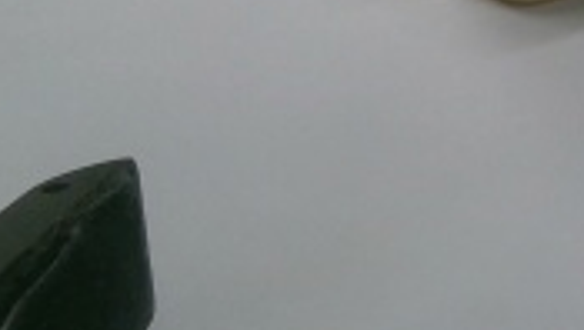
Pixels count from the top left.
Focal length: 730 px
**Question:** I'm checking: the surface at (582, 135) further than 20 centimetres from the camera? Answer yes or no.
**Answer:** yes

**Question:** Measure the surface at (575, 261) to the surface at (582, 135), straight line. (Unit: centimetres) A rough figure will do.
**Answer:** 7

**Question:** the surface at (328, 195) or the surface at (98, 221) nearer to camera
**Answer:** surface at (98, 221)

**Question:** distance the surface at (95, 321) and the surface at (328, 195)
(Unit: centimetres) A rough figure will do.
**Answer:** 16

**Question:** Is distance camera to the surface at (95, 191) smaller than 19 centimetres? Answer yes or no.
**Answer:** yes

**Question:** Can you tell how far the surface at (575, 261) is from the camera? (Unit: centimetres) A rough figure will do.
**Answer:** 22

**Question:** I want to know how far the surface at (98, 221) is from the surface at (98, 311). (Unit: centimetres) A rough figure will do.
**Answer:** 1

